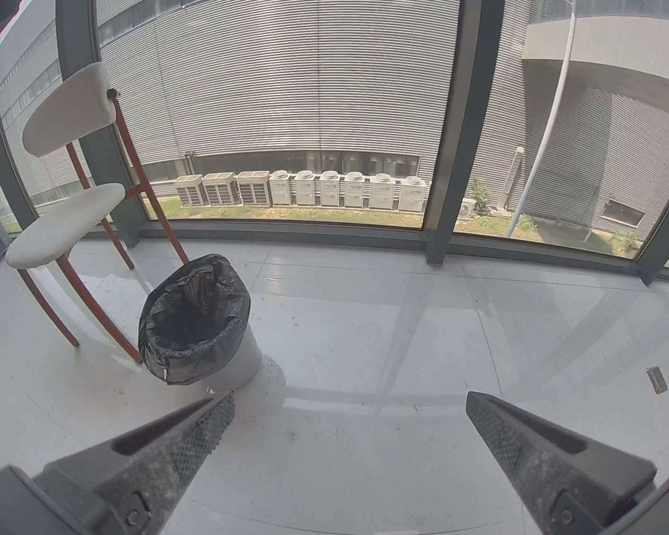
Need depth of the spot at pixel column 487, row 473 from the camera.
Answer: 38.4 cm
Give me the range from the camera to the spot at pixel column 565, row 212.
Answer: 82.8 cm
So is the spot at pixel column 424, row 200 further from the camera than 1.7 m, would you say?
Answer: no
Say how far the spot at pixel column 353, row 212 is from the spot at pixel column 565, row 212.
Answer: 99.4 cm
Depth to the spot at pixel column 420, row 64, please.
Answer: 62.1 cm
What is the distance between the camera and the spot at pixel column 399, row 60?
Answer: 62.4 cm
